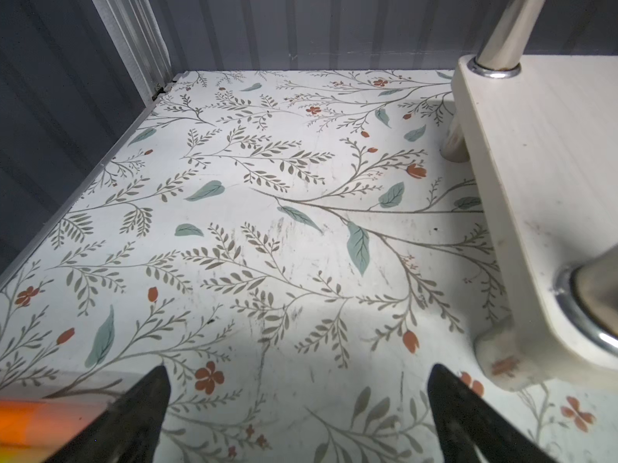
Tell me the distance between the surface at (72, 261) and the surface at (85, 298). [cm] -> 3.6
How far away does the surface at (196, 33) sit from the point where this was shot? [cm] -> 35.7
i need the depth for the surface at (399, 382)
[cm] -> 13.1
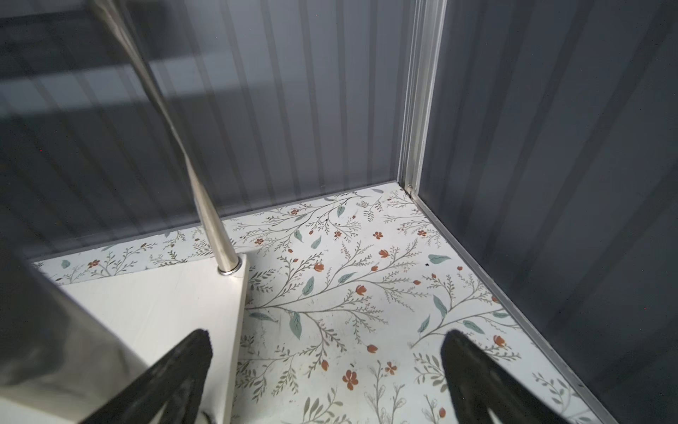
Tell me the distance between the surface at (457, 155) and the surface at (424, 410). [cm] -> 33.9
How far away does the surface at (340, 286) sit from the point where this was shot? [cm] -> 34.4
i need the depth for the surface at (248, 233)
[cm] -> 45.0
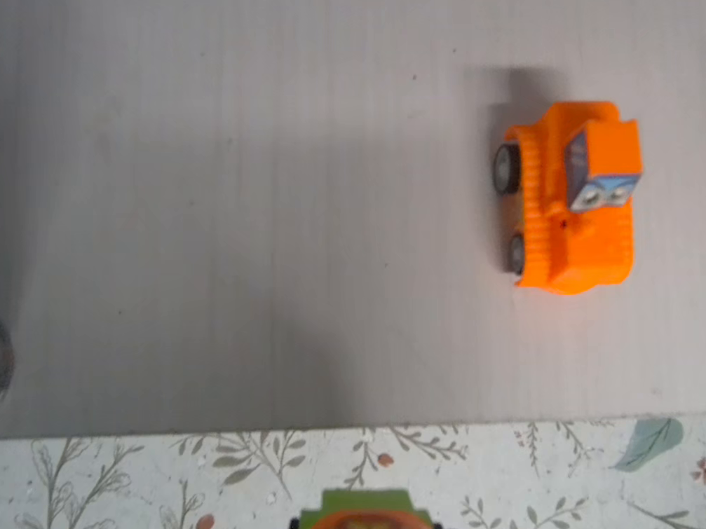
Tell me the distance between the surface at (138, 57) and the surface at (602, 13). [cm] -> 13.8
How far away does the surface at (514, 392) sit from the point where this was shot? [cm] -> 13.0
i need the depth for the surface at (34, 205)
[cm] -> 13.3
